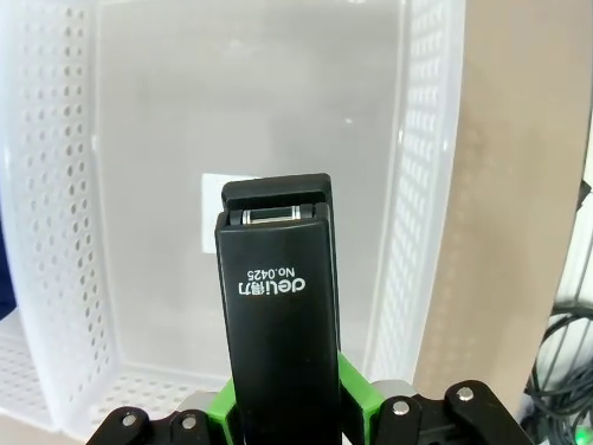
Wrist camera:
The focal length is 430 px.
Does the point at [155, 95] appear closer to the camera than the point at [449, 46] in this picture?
no
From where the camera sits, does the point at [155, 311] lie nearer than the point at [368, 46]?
no
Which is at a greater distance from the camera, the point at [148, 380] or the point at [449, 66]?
the point at [148, 380]
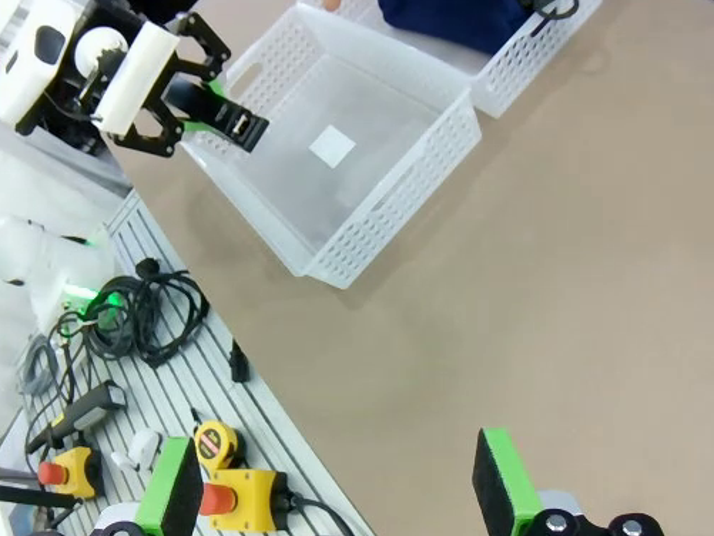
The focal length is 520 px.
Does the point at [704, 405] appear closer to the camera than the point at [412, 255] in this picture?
yes
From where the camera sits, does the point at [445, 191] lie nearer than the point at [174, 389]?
yes
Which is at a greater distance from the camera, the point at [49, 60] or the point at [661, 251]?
the point at [661, 251]
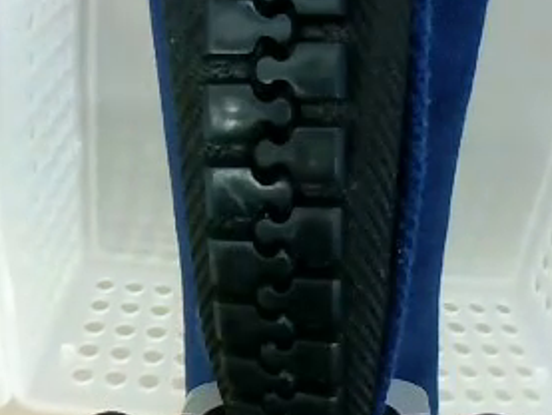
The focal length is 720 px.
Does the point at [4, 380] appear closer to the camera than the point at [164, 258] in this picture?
yes
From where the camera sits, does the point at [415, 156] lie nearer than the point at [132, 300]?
yes
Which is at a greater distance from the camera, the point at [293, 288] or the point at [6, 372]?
the point at [6, 372]
